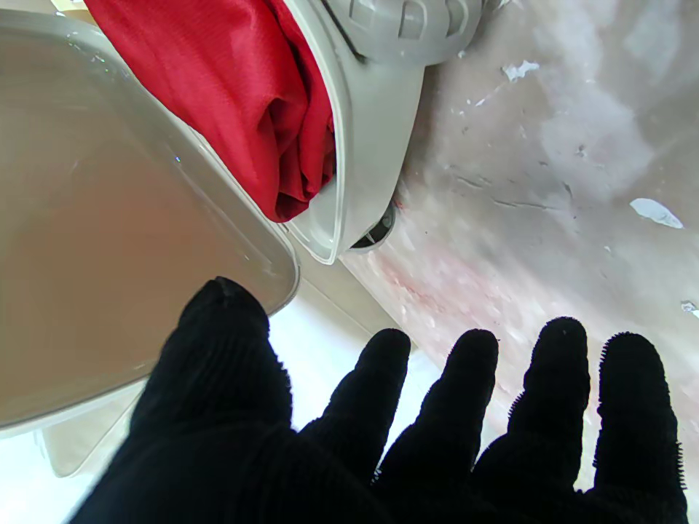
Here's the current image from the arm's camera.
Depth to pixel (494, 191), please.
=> ~18.8 centimeters
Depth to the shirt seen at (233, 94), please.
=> ~19.6 centimeters
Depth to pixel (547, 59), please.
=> ~13.0 centimeters
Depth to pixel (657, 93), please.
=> ~10.9 centimeters
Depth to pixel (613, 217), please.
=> ~14.4 centimeters
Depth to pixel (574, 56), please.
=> ~12.2 centimeters
